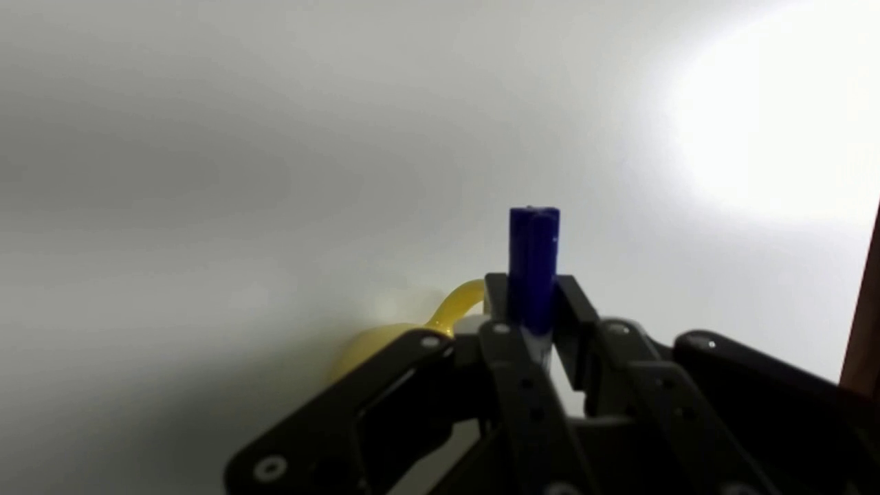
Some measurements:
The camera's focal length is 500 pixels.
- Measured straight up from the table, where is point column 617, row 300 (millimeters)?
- It's 0mm up.
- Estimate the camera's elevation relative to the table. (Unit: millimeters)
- The camera is at 270mm.
